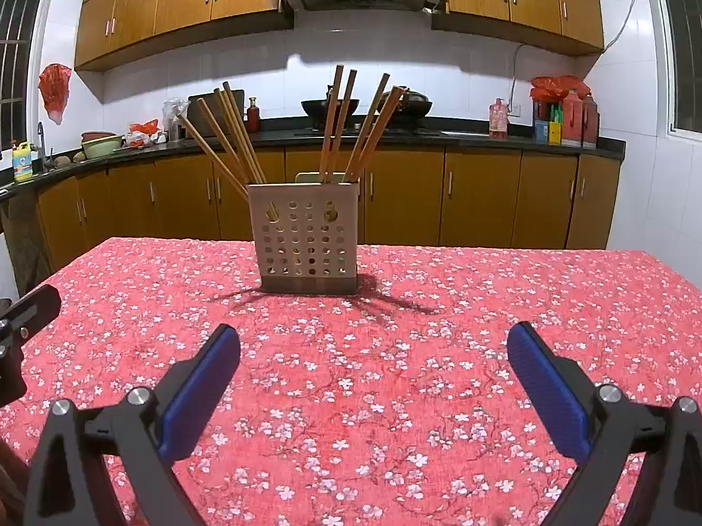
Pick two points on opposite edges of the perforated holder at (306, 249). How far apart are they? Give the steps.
True size ~ 12.9 cm
Edge pixels: (253, 233), (357, 234)
Size in pixels = sqrt((357 - 253)**2 + (234 - 233)**2) = 104 px
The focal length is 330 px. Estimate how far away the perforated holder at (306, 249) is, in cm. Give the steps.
Depth = focal length * true size / size in pixels = 330 * 12.9 / 104 = 40.9 cm
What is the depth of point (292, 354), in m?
0.30
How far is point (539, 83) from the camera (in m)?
1.82
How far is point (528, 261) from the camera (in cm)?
52.1
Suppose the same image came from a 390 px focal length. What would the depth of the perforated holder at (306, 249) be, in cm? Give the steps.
Depth = focal length * true size / size in pixels = 390 * 12.9 / 104 = 48.4 cm
